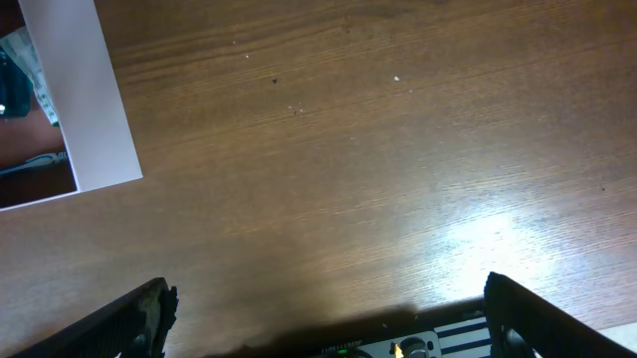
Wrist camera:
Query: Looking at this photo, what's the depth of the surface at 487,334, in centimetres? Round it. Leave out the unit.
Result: 33
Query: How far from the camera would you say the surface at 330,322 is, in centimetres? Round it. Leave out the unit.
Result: 36
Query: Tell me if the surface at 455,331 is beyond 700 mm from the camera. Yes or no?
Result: no
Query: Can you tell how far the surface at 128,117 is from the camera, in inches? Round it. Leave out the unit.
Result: 13
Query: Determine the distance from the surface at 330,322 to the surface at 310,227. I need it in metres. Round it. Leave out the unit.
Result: 0.11
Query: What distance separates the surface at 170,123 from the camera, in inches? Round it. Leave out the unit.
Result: 13
